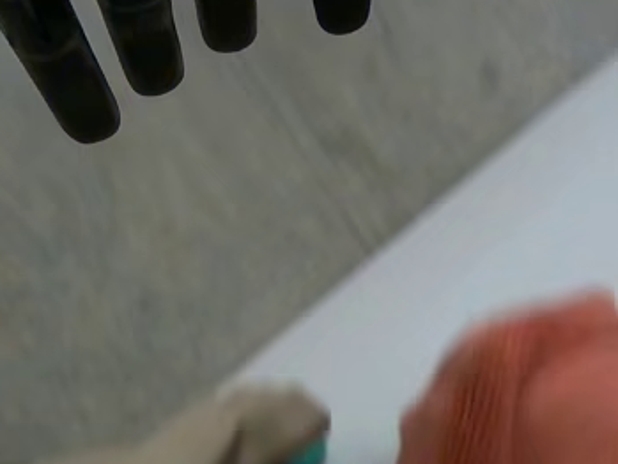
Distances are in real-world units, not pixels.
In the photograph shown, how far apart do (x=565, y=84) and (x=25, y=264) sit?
0.584 meters

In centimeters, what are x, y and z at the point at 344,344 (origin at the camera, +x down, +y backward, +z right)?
(8.8, -54.0, 2.8)

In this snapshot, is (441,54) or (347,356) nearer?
(347,356)

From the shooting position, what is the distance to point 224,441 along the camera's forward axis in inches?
10.51

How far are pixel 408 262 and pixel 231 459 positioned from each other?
373mm

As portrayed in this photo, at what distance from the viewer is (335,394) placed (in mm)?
471

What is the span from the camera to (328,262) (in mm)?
675

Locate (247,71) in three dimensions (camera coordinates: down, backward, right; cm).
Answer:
(-14.2, -64.2, -5.4)

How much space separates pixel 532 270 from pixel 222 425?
0.262 metres

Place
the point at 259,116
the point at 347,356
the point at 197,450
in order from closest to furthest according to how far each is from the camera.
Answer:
the point at 197,450 → the point at 347,356 → the point at 259,116

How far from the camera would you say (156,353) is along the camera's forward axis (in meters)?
0.618

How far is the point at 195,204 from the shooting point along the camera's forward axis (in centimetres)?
62.8

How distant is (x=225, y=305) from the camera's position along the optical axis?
0.639m

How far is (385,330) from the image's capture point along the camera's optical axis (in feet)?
1.692

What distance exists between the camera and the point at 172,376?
2.043 feet

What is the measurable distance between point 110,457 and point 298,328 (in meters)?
0.295

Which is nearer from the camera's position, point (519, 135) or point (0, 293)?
point (0, 293)

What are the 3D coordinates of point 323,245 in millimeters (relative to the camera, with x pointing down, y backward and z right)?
(14, -673, 14)

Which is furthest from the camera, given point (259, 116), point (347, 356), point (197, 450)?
point (259, 116)

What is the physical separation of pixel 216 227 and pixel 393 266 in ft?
0.535

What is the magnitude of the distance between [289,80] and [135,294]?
23.9 cm

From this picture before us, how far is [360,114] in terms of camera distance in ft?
2.243

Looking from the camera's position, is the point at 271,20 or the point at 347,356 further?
the point at 271,20
